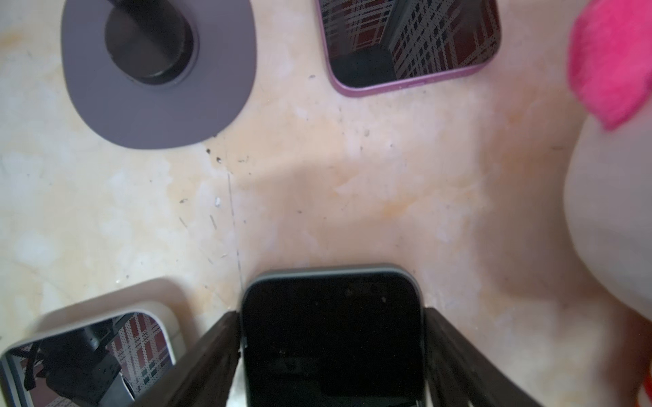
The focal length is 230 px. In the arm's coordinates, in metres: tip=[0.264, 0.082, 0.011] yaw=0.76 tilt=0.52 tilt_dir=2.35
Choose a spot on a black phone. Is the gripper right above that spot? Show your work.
Black phone: pixel (332, 338)
Going straight down, the gripper lands at: (329, 330)
Gap right in the picture ≈ 0.001 m
Gap up in the picture ≈ -0.002 m
Picture right, in the arm's axes = (cos(yaw), sin(yaw)) = (cos(0.76), sin(0.76)) = (0.725, 0.689)
Picture up, in the arm's axes = (-sin(yaw), cos(yaw)) = (-0.689, 0.725)
Move = gap right × picture right + gap up × picture up = 0.001 × (0.725, 0.689) + (-0.002) × (-0.689, 0.725) = (0.002, -0.001) m
New position = tip + move = (0.264, 0.082) + (0.002, -0.001) = (0.266, 0.081) m
Distance to move = √(0.002² + (-0.001)²) = 0.002 m
Lined up (within 0.02 m)? 0.002 < 0.02, so yes
